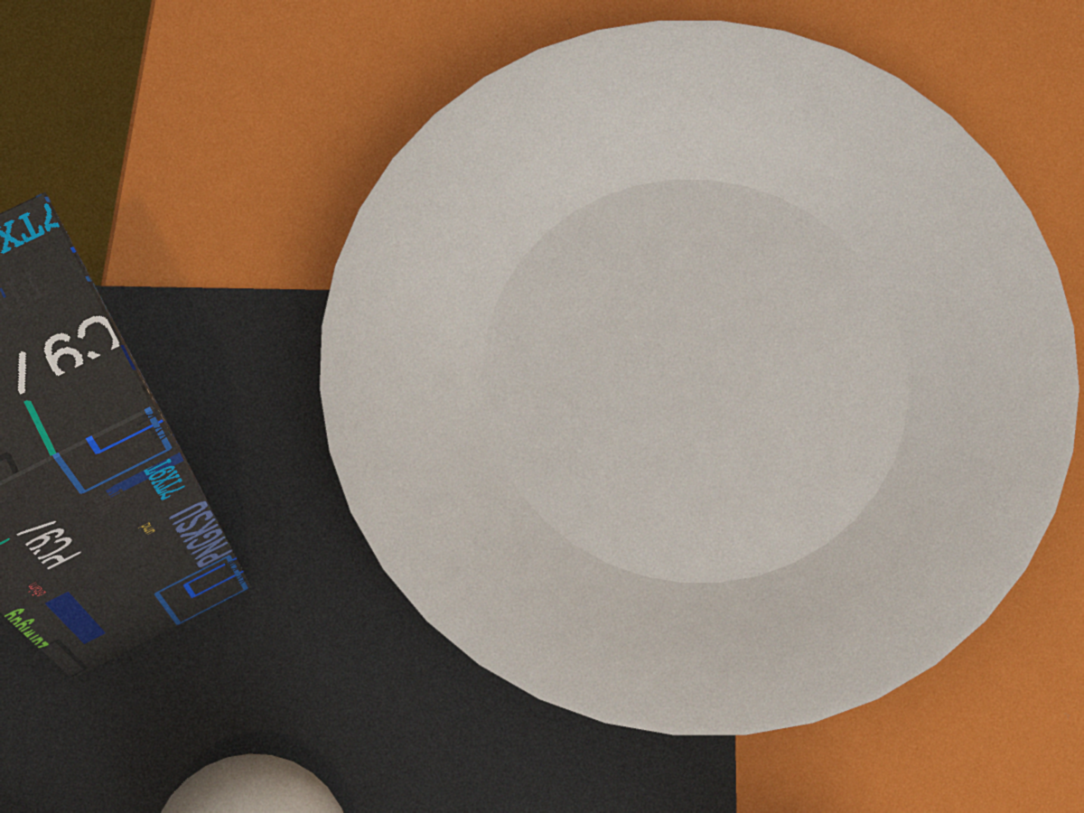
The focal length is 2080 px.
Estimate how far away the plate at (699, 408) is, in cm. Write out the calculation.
Actual size ≈ 26.3 cm
Endpoints: (699, 21), (699, 734)
Size in the image = 734 − 21 = 713 px
Distance from the camera = focal length × actual size ÷ size in the image = 2080 × 26.3 ÷ 713 = 76.7 cm
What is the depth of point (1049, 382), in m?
0.726
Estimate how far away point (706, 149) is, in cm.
76.6
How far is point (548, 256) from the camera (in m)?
0.756
